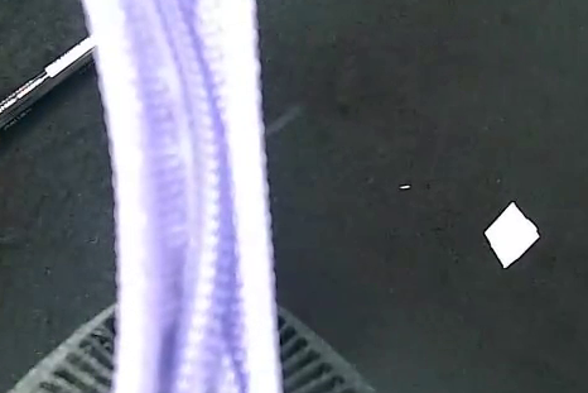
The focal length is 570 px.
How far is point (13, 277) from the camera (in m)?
0.248
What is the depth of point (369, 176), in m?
0.260
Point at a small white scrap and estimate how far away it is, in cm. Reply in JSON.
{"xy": [512, 236], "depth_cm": 26.5}
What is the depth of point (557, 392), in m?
0.267
